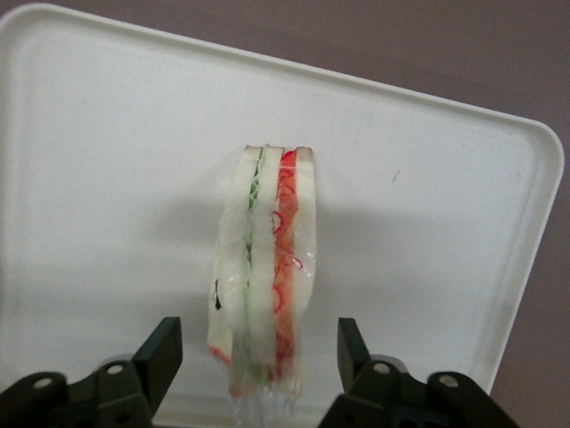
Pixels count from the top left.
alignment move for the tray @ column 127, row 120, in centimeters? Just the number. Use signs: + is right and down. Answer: -8.9, -10.4
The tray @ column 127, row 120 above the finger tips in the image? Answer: yes
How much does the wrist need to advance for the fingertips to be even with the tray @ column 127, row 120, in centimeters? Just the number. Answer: 7.5
